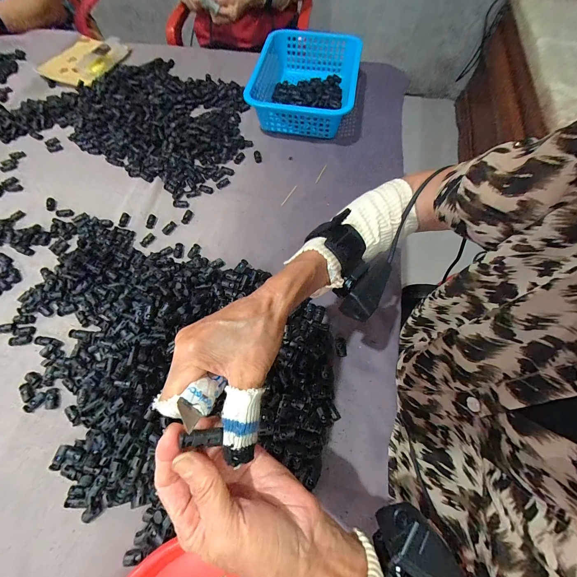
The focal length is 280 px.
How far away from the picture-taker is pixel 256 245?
1.610ft

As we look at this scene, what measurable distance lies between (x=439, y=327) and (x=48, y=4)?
4.406 ft

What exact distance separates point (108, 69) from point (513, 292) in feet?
3.233

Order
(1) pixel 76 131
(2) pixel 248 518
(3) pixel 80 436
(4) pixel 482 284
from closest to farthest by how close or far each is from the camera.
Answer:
1. (2) pixel 248 518
2. (4) pixel 482 284
3. (3) pixel 80 436
4. (1) pixel 76 131

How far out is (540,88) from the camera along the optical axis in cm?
83.6

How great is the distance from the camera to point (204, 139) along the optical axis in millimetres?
574

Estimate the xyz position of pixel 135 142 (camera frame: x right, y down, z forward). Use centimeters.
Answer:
(-32.4, -31.0, 58.3)

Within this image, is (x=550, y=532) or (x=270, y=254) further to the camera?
(x=270, y=254)

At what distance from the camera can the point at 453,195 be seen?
0.827ft

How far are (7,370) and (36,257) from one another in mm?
194

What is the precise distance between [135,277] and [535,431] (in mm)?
504

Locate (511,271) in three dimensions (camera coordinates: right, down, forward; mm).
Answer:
(189, -14, 233)

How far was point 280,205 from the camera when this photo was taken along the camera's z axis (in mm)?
534

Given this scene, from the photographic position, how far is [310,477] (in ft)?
1.110

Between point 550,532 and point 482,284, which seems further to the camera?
point 482,284

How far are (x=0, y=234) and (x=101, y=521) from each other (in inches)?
19.87

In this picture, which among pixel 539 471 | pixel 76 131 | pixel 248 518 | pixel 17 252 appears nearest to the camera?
pixel 248 518

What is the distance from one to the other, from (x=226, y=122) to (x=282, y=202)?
25.6 centimetres

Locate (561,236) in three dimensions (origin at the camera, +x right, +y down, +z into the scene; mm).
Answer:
(190, -36, 192)

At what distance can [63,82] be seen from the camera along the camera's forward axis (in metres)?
0.679

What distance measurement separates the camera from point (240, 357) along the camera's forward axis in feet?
0.608

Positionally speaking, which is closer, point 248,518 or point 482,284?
point 248,518

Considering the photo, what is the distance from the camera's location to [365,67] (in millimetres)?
721
